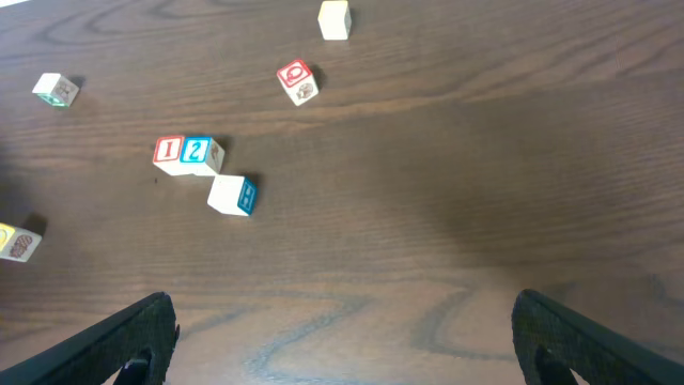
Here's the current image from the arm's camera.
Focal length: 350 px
**Tell me the sideways distance I'd have to cover to line up with the block @ [231, 199]. Answer in a sentence.**
Laterally, the block @ [231, 199] lies away from the gripper tips by 3.9 inches to the left.

**How much farther forward along the gripper's pointing direction is the block @ [231, 199] than the fingertips? Answer in a sentence.**
Along the tool axis, the block @ [231, 199] sits beyond the tool tip by 8.4 inches.

